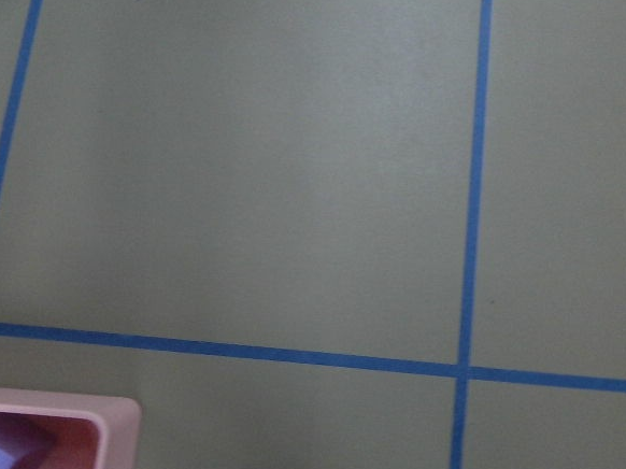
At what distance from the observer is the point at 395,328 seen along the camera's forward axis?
1.331 feet

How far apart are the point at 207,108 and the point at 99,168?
4.07 inches

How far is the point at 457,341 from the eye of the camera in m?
0.407

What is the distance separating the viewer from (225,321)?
1.309 feet

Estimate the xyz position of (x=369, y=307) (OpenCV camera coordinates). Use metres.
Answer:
(0.046, 0.059, 0.407)

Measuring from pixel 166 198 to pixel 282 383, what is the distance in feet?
0.585

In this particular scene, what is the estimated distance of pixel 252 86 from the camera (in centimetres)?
43.0

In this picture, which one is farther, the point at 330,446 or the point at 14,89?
the point at 14,89

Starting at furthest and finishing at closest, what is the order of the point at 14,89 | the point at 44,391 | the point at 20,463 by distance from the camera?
1. the point at 14,89
2. the point at 44,391
3. the point at 20,463

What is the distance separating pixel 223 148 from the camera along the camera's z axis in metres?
0.420

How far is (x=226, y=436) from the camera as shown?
0.386 metres

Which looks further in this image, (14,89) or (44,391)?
(14,89)

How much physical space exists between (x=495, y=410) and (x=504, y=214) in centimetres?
16.0

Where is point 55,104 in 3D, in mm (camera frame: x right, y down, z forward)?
(-220, -111, 418)

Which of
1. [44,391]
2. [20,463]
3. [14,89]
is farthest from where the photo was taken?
[14,89]

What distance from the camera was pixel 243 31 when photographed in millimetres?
437

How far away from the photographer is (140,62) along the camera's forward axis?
1.403 ft

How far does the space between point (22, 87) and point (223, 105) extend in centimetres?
17.3

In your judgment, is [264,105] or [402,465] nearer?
[402,465]

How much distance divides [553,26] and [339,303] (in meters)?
0.322

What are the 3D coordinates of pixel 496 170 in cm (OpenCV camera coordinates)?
(15.8, -5.5, 43.1)

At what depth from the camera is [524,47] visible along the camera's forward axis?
0.450 metres

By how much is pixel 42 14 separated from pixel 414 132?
0.344 meters
